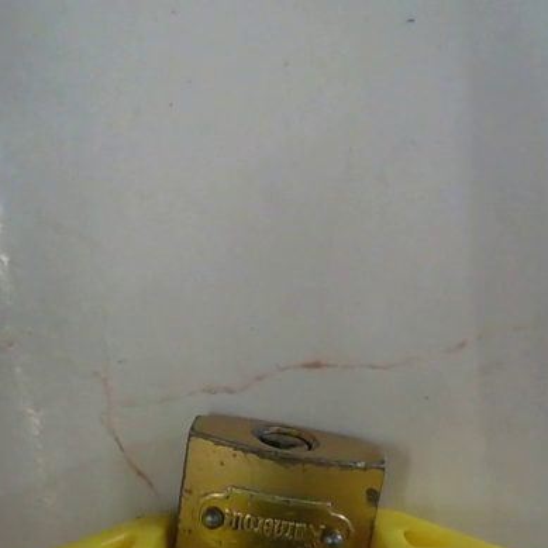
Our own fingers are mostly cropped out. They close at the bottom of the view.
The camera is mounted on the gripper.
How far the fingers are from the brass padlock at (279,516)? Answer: That's about 0.7 in.
